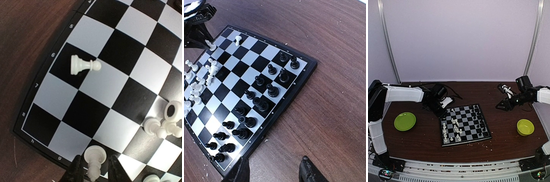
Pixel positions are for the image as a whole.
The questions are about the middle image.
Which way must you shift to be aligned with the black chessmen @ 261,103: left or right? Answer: Should be left.
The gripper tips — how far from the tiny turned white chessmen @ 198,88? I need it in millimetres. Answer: Estimated at 260 millimetres.
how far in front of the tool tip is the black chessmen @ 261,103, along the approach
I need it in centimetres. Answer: 11.9 centimetres.
